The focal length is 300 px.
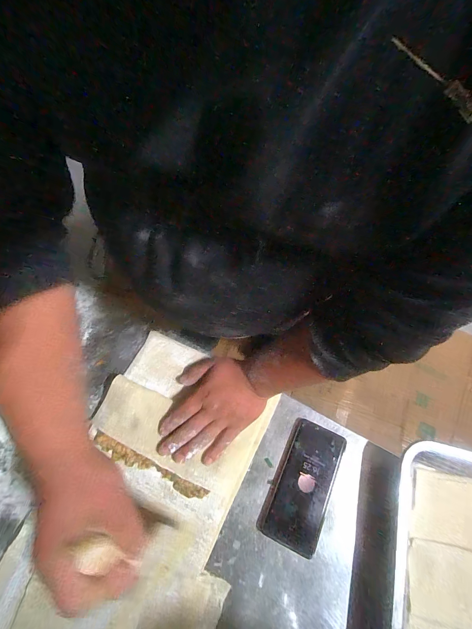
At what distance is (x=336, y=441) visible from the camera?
448 mm

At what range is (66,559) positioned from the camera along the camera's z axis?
0.229 meters

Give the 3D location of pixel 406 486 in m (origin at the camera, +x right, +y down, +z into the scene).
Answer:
(0.227, 0.229, 0.398)

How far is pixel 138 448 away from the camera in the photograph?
43.0 cm

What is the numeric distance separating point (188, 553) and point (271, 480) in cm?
14.3

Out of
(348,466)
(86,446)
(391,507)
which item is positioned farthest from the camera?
(348,466)

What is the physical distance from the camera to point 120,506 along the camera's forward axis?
264 mm

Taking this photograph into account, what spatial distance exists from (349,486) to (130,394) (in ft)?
1.129

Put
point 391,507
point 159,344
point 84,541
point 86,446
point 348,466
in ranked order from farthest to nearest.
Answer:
point 159,344, point 348,466, point 391,507, point 86,446, point 84,541

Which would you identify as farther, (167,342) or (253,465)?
(167,342)

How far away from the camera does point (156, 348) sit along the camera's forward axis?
20.04 inches

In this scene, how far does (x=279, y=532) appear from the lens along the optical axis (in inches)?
16.10

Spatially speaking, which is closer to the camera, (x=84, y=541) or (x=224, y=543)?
(x=84, y=541)

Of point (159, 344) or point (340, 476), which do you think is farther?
point (159, 344)

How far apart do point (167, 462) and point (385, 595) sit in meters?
0.308

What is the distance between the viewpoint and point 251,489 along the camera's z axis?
0.432m

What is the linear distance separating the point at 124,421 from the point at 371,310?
370 mm

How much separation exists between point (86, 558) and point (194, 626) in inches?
9.86

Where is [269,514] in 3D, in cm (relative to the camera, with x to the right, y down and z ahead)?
(4.7, 28.1, 42.0)

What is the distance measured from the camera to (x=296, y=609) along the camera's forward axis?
0.381m

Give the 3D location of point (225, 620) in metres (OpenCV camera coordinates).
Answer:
(-0.013, 0.388, 0.378)

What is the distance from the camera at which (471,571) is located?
38.5cm

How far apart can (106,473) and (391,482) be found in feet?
1.209
